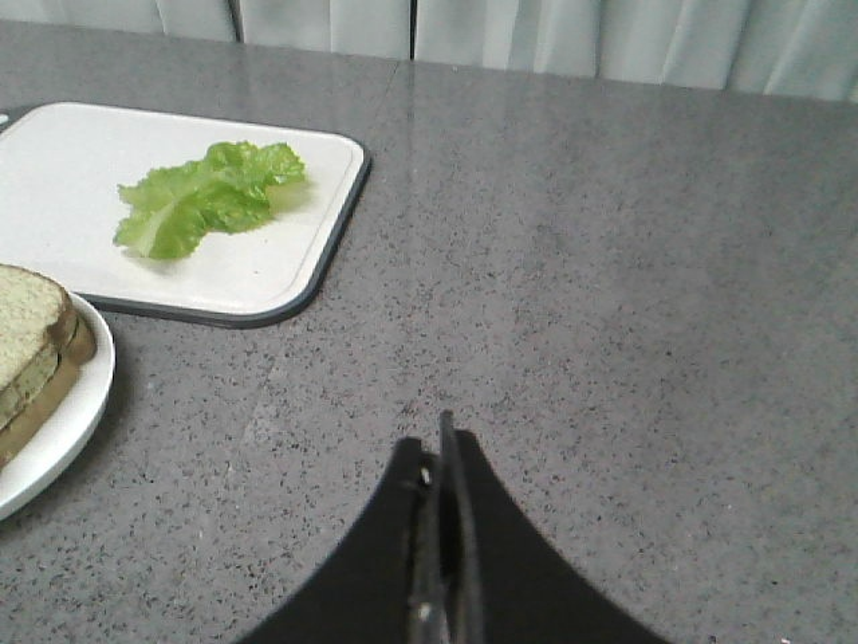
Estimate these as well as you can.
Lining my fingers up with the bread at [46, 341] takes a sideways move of 197 millimetres left.
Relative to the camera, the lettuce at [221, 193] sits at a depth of 474 millimetres.
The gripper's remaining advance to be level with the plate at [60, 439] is 193 millimetres.
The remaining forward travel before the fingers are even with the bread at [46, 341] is 211 millimetres.
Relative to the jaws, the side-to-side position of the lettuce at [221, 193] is 151 millimetres left.
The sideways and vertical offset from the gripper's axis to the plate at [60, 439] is 189 millimetres left and 111 millimetres down.
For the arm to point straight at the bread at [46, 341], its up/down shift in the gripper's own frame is 64 millimetres down.
